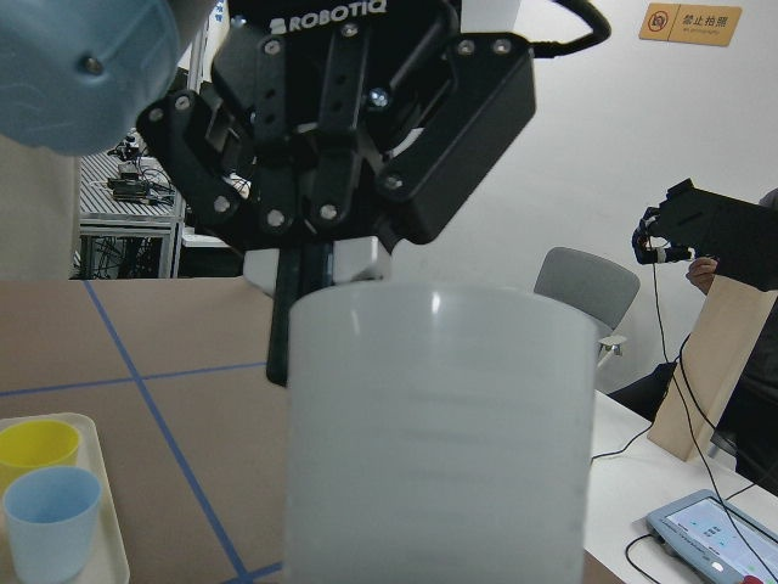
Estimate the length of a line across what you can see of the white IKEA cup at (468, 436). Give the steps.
True span ~ 6.9 cm
Edges: (289, 432), (590, 439)
Apparent span = sqrt((590 - 289)**2 + (439 - 432)**2) = 301 px
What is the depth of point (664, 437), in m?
1.230
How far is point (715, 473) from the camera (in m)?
1.175
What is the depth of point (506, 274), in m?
3.155
